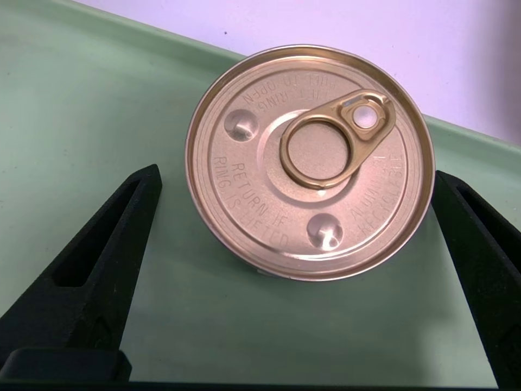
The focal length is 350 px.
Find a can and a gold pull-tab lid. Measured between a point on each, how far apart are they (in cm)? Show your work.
Can: at (310, 156), depth ≈ 9.6 cm
Gold pull-tab lid: at (361, 113), depth ≈ 9.9 cm
Difference across the image ≈ 1.9 cm
Depth difference = 9.9 - 9.6 = 0.3 cm
Straight-line distance = sqrt(difference across the image^2 + depth difference^2) = sqrt(1.9^2 + 0.3^2) = 1.9 cm
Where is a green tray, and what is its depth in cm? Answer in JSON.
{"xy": [59, 88], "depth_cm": 13.4}
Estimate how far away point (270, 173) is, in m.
0.095
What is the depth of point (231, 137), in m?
0.097
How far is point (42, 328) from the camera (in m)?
0.063
